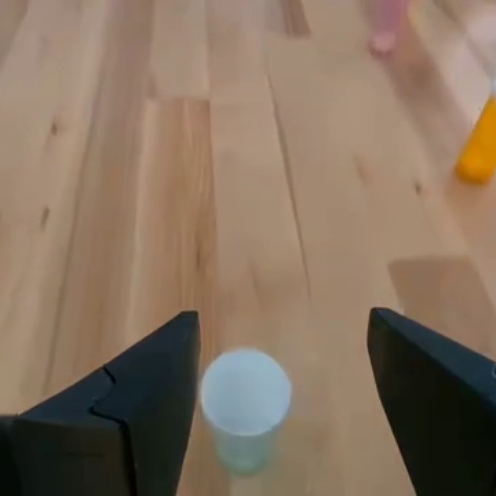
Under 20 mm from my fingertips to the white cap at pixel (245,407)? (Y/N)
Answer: N.
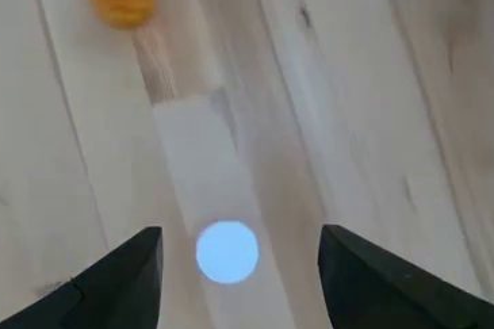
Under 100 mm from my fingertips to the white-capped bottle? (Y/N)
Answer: Y.
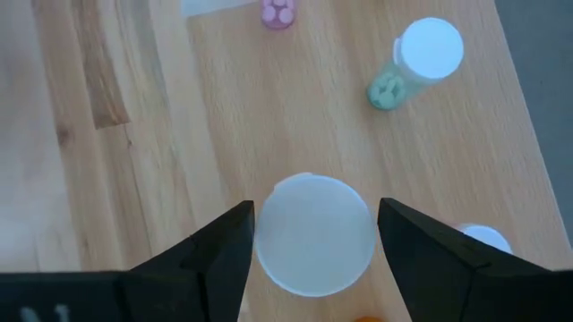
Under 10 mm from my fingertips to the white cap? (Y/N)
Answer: N.
